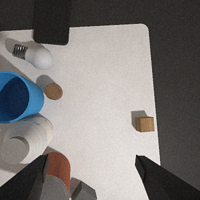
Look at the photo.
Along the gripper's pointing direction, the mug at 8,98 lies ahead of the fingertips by 22.8 cm.
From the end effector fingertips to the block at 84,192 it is 23.2 cm.
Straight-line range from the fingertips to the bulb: 24.7 cm.
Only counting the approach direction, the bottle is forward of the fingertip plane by 8.8 cm.
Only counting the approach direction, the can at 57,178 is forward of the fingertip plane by 8.8 cm.
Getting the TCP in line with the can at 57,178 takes 4.1 cm left and 9.1 cm down.
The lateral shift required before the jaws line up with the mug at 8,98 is 15.3 cm left.
